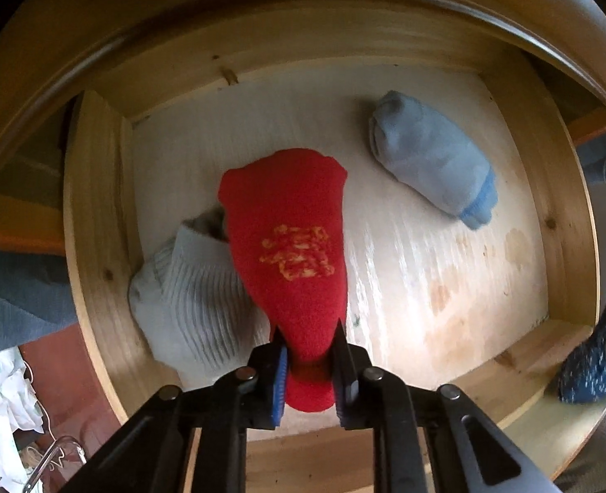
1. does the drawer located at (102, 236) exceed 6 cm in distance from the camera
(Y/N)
Y
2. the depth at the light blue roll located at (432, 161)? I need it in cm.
12.3 cm
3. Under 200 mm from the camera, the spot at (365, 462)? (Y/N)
Y
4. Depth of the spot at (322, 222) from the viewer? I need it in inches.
4.2 in
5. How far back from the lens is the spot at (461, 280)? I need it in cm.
16.0 cm
